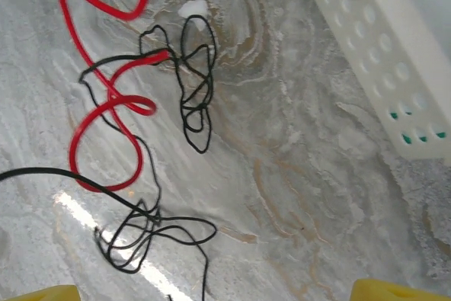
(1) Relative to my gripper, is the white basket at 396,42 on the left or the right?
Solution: Right
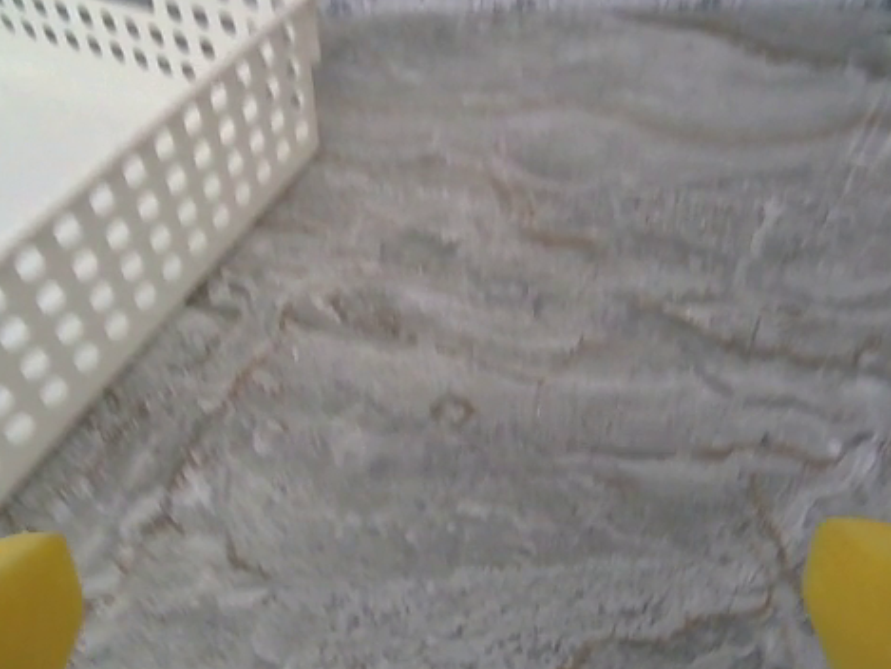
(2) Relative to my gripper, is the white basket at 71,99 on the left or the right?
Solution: Left
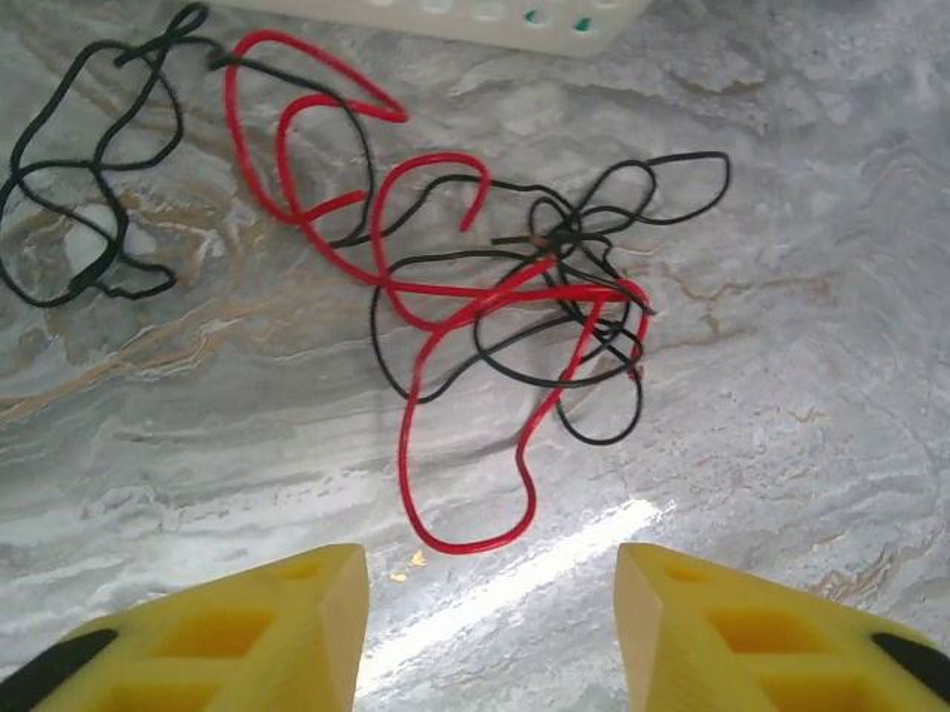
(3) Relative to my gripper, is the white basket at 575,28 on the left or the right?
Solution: Right
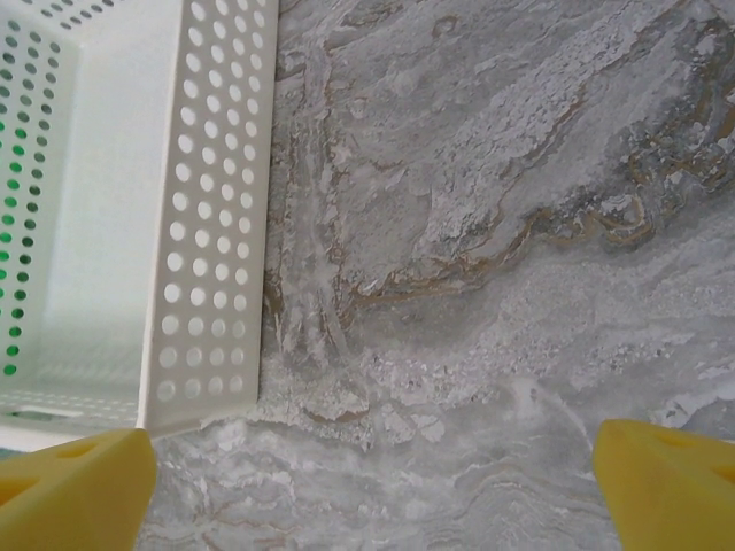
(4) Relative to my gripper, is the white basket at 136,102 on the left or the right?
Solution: Left
